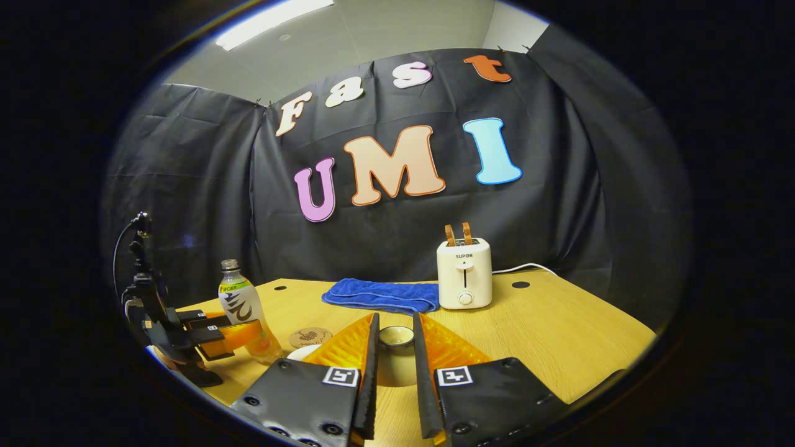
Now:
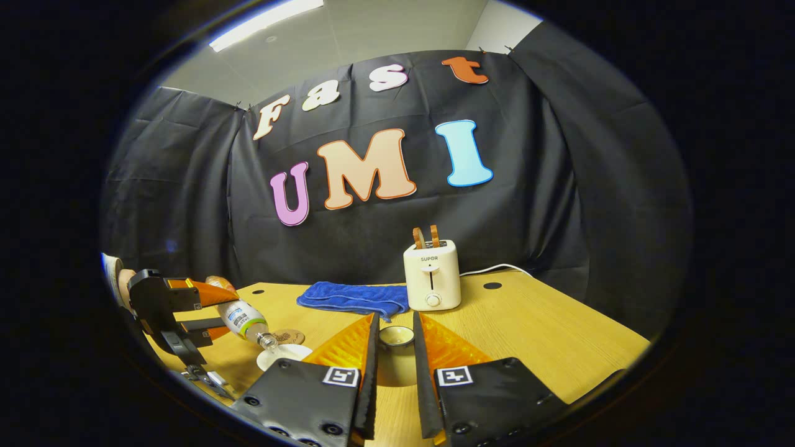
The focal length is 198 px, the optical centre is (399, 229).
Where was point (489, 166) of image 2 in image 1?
[518, 164]
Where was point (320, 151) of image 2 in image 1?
[347, 147]
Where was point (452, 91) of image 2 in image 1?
[477, 89]
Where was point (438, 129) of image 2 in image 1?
[466, 126]
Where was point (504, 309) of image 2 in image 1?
[533, 308]
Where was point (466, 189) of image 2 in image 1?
[495, 187]
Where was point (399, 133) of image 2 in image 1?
[426, 129]
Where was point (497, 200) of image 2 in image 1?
[526, 198]
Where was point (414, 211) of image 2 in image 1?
[443, 208]
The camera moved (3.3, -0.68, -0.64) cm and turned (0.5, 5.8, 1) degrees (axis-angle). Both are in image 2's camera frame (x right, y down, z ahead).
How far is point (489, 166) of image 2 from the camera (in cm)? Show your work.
In image 1: (518, 164)
Lens distortion: too large to triangulate
Depth by eye ≈ 64.7 cm
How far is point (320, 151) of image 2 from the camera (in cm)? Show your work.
In image 1: (347, 147)
Lens distortion: too large to triangulate
Depth by eye ≈ 80.4 cm
